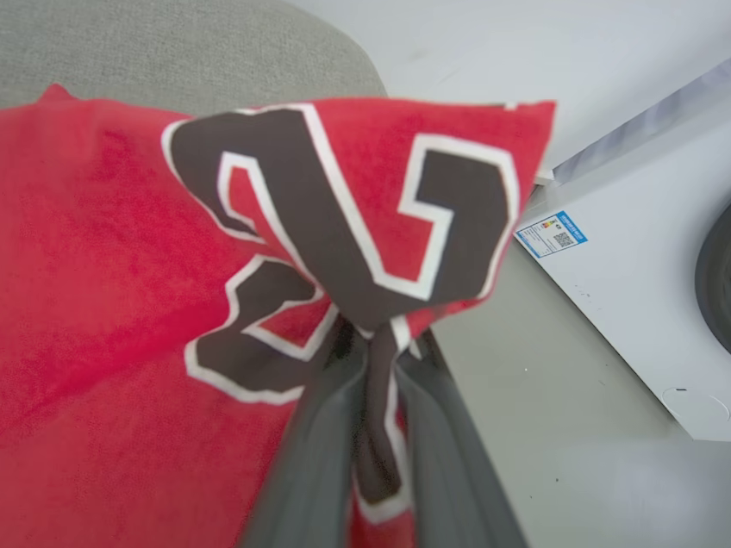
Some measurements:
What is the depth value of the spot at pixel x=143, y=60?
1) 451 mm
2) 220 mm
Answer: 2)
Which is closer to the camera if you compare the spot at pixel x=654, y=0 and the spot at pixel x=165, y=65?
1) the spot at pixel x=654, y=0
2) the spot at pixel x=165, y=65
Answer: 2)
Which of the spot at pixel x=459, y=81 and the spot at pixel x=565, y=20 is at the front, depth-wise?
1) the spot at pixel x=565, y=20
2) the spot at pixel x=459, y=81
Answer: 1)
